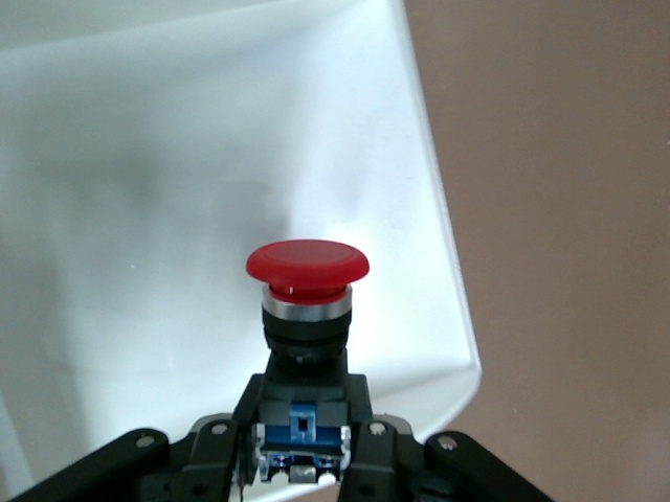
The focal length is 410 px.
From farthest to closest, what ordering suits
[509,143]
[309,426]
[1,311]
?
[509,143] > [1,311] > [309,426]

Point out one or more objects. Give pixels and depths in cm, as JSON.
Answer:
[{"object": "red cap", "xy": [307, 263], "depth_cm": 12.9}, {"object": "tray", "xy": [157, 157], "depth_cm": 24.1}]

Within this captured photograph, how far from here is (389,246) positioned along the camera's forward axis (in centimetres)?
26.9

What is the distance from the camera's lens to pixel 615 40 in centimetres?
38.3

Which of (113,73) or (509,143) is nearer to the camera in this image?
(113,73)

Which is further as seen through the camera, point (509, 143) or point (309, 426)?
point (509, 143)

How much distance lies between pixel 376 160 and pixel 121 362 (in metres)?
0.207

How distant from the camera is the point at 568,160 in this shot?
0.398 meters

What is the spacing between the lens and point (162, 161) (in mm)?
242

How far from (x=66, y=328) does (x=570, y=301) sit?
0.440m

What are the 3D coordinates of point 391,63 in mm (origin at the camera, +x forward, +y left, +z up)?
(257, -34, 121)

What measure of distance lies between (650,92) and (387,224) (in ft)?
1.114

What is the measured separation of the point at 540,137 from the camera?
392 millimetres

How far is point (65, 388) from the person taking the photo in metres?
0.241

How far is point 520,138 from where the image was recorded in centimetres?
39.1

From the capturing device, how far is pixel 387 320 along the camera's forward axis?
0.274 m

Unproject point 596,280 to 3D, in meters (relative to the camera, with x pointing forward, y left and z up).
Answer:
(0.417, -0.268, -0.029)

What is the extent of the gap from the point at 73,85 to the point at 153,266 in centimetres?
11.2
